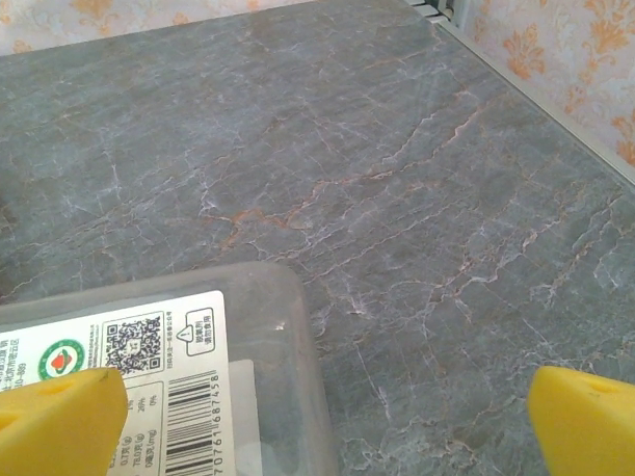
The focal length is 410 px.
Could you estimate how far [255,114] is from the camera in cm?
27.7

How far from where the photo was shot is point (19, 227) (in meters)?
0.221

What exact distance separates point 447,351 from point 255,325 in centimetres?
8.1

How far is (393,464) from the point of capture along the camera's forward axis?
0.141 metres

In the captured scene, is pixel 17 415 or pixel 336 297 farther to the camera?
pixel 336 297

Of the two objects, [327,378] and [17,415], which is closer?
[17,415]

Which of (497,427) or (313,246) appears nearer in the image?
(497,427)

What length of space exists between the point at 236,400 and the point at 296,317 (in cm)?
4.1

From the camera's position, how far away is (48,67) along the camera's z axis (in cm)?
33.5

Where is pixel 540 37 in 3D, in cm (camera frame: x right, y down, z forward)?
(19.5, -17.4, 34.5)

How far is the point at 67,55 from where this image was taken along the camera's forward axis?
1.138 ft

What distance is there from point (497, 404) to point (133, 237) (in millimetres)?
185

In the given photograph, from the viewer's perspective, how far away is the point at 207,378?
162mm

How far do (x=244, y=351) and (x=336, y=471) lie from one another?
58 millimetres

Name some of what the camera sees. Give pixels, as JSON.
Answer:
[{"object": "clear barcode-labelled bottle", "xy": [196, 331]}]

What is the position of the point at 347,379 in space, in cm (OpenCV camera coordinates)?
(1.2, 5.6, 16.0)

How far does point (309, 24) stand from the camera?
36.5cm

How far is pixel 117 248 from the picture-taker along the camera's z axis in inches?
8.19
